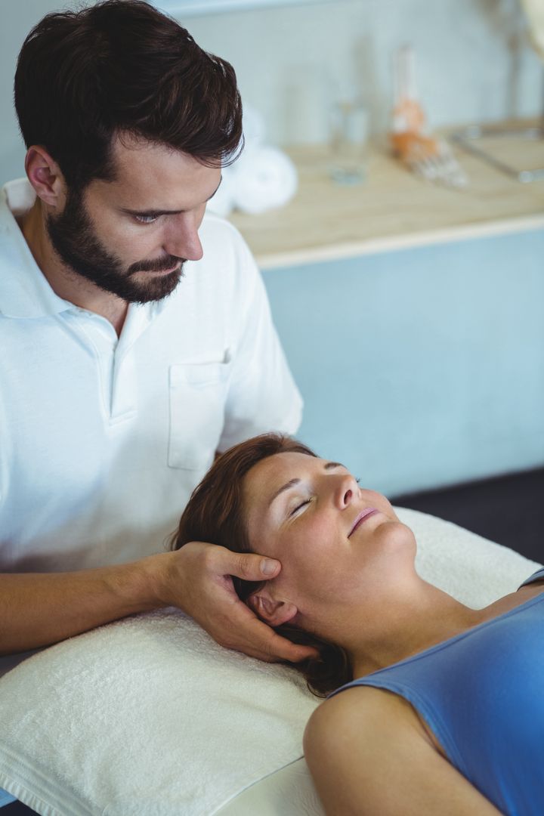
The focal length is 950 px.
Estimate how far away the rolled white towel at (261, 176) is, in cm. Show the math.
Endpoints: (265, 146), (265, 212)
True size ≈ 15.5 cm
Size in the image = 212 - 146 = 66 px
Depth = focal length × true size / size in the image = 950 × 15.5 / 66 = 223.1 cm
